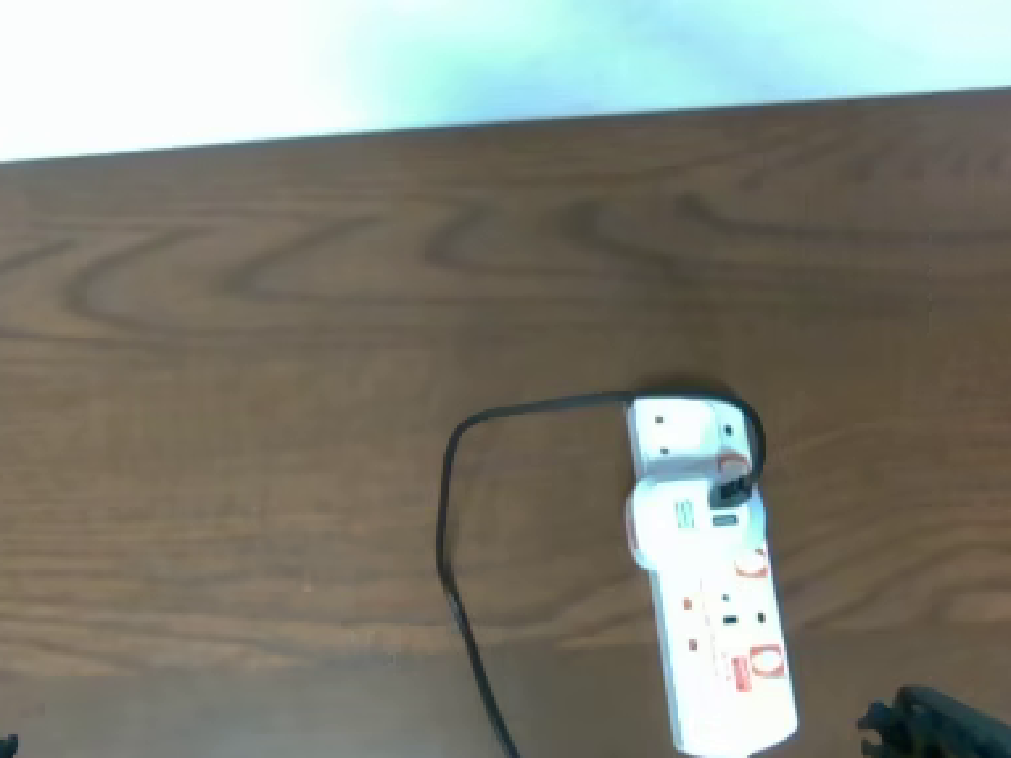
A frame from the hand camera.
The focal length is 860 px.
**Question:** Measuring x from the photo's centre, increasing to the right, is the white adapter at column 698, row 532's horizontal error negative or positive?
**Answer:** Positive.

**Question:** Which direction of camera yaw, left or right, would take the white adapter farther from the middle of the image?
**Answer:** Left.

